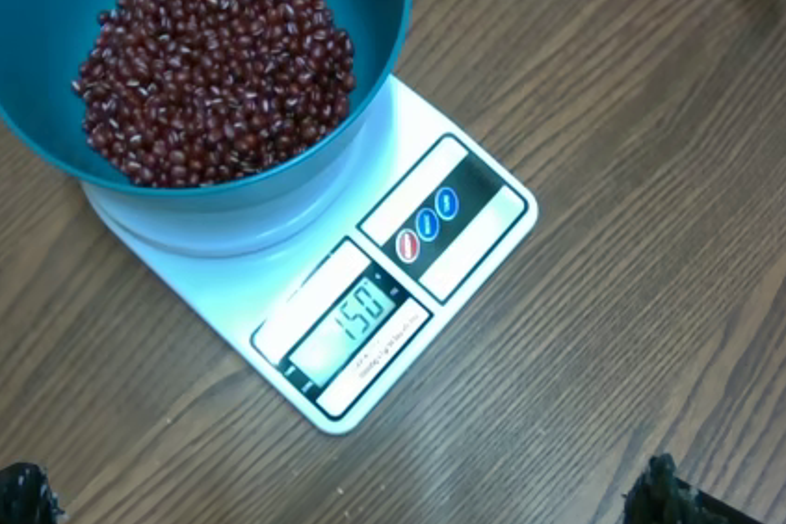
| scale in view | yes |
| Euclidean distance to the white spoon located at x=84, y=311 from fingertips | not in frame |
| pixel of the bowl | x=12, y=78 |
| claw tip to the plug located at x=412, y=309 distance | can't see any plug |
